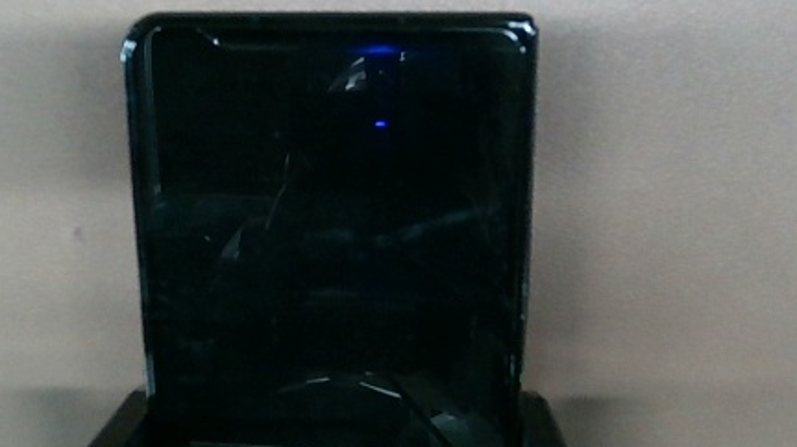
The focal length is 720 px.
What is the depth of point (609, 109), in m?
0.132
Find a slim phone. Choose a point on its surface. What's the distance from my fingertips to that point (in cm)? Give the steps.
Where the fingertips would meet: at (338, 421), depth: about 16.4 cm
Slim phone: at (330, 165), depth: about 12.3 cm
Forward = object depth - fingertip depth = 12.3 - 16.4 = -4.1 cm
Right of the fingertips: about 0.1 cm
Down from the fingertips: about -6.0 cm
Total distance = sqrt(forward^2 + right^2 + down^2) = sqrt((-4.1)^2 + 0.1^2 + (-6.0)^2) = 7.3 cm
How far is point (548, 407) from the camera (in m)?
0.143
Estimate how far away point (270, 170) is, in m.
0.123
